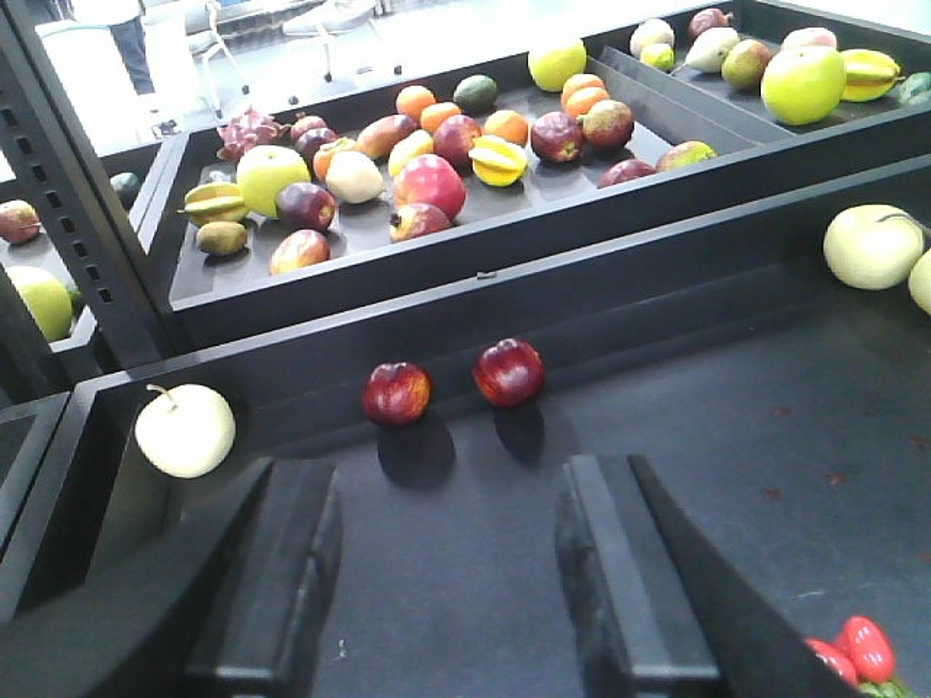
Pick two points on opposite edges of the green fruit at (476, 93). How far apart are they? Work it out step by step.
Real span ~ 8.4 cm
Opposite edges: (454, 93), (498, 93)
Span in the image = 498 - 454 = 44 px
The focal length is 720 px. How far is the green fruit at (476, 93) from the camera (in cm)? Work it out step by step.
Distance from the camera = focal length * real span / span in the image = 720 * 8.4 / 44 = 137.5 cm
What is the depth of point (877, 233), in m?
0.679
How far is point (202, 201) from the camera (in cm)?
113.4
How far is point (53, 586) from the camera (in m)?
0.540
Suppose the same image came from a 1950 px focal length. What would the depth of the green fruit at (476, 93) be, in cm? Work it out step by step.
Distance from the camera = focal length * real span / span in the image = 1950 * 8.4 / 44 = 372.3 cm
